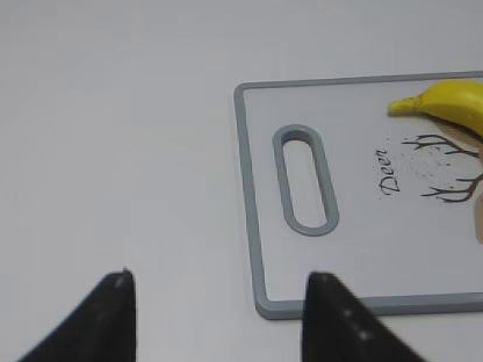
**Please report the distance between the lens and the cutting board at pixel (399, 204). In centimetres, please.**
Roughly 42.3 centimetres.

**Right or left: which way to slide the gripper toward the cutting board at pixel (399, 204)?**
Right, that's it.

